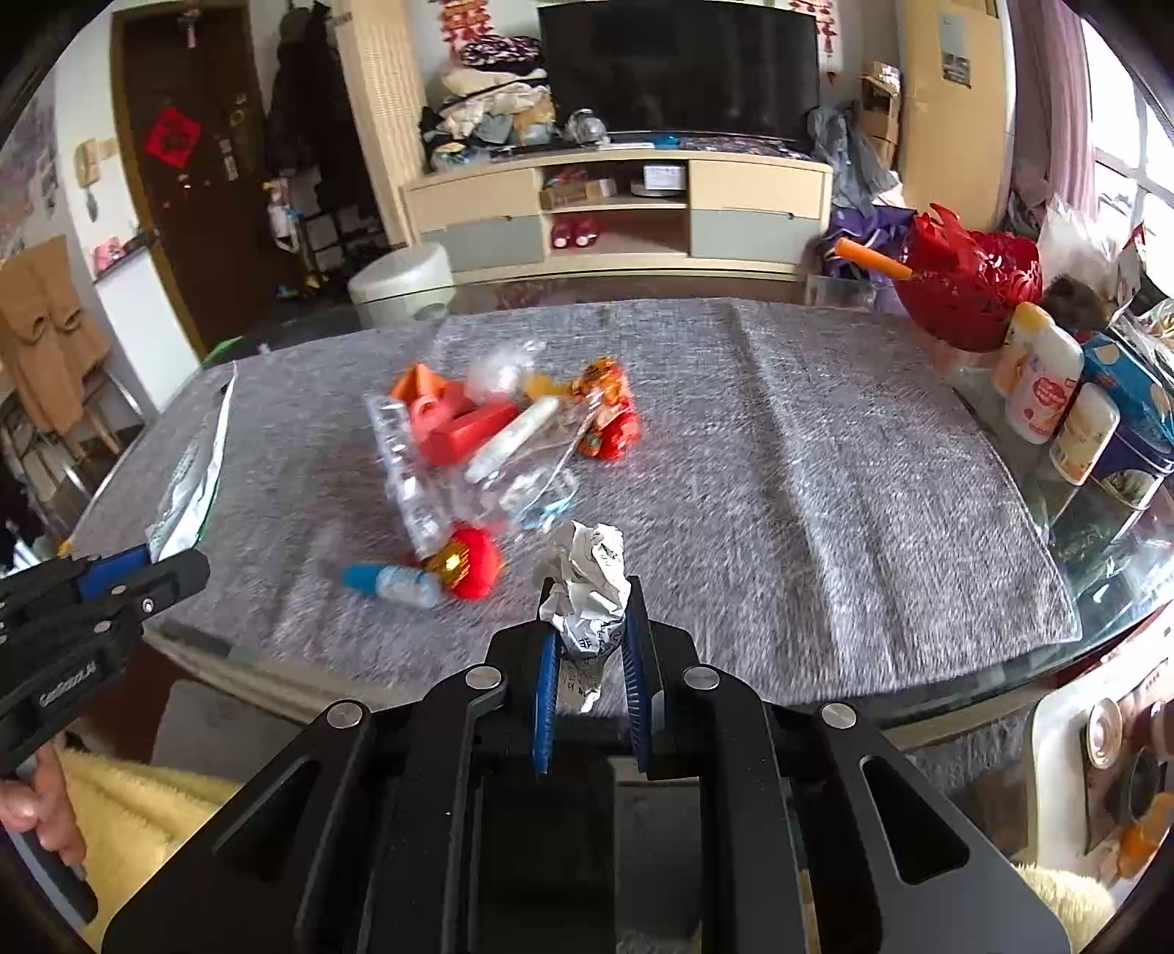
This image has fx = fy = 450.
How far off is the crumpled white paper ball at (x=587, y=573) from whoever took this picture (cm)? 10.0 cm
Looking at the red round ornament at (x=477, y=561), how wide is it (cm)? 3.3 cm
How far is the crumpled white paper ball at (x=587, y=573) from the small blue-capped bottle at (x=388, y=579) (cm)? 16.2 cm
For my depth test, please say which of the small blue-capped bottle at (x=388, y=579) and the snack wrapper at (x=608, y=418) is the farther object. The snack wrapper
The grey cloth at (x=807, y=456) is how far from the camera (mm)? 275 mm
